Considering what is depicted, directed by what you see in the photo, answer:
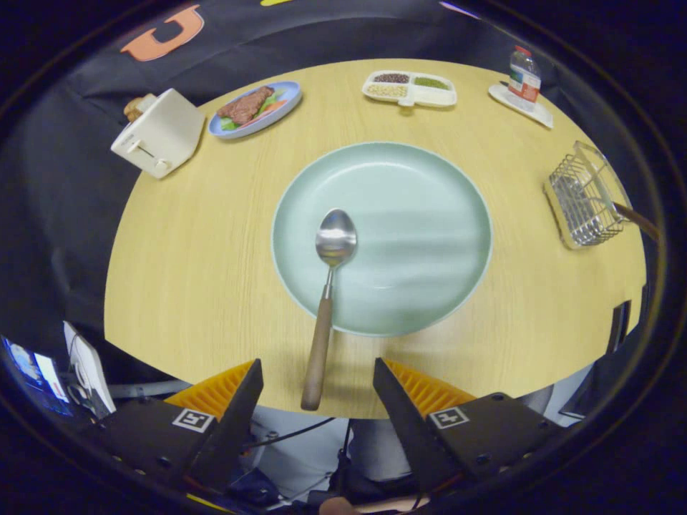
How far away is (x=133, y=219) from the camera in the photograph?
354 mm

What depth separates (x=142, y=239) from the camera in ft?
1.04

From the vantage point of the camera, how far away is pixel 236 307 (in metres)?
0.23

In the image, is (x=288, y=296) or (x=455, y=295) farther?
(x=288, y=296)

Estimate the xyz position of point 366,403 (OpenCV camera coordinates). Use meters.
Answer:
(0.024, 0.149, 0.166)

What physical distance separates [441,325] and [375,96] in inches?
14.94

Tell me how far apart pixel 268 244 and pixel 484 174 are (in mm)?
274

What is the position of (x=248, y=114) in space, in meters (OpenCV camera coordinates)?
(-0.165, -0.304, 0.317)

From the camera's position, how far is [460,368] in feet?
0.53

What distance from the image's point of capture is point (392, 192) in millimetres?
225

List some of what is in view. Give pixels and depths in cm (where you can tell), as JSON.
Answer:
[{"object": "spoon", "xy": [328, 300], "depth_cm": 18.3}, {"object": "wire cutlery holder", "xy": [582, 196]}, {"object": "cream toaster", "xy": [159, 134], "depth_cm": 24.5}, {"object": "white divided dish", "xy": [410, 89]}, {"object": "round wooden table", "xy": [195, 265], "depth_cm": 26.4}, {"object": "pale green plate", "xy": [416, 235], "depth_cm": 20.8}]

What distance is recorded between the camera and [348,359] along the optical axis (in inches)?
7.36

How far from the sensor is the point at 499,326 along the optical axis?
16.6cm

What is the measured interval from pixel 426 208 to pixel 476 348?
159 mm

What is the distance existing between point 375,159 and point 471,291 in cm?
18.3

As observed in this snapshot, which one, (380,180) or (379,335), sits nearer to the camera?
(379,335)

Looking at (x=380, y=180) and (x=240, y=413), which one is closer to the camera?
(x=240, y=413)

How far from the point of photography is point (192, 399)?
70mm
